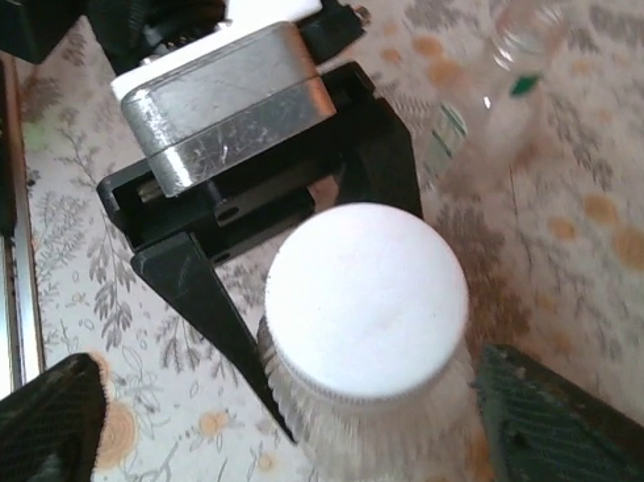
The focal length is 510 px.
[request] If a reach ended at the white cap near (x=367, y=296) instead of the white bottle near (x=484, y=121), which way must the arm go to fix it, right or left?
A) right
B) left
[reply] A
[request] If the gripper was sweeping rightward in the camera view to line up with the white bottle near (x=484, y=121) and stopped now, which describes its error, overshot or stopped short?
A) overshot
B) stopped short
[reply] B
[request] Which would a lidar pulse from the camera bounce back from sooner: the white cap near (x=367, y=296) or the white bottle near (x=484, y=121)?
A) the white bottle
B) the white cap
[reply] B
